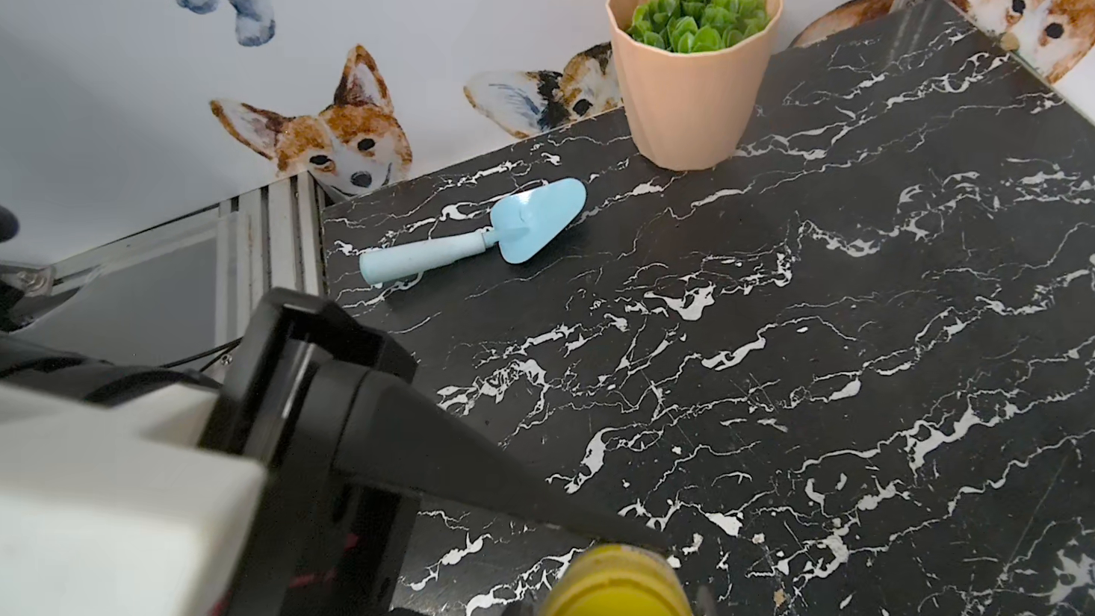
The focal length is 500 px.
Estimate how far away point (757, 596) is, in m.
0.310
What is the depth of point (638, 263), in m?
0.426
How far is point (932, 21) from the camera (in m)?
0.522
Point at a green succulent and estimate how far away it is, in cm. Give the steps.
Location: (709, 12)
Opposite edges: (632, 17), (766, 7)
Apparent size = √((766 - 632)² + (17 - 7)²) = 134 px
True size ≈ 10.3 cm
Distance = focal length · true size / apparent size = 500 · 10.3 / 134 = 38.4 cm
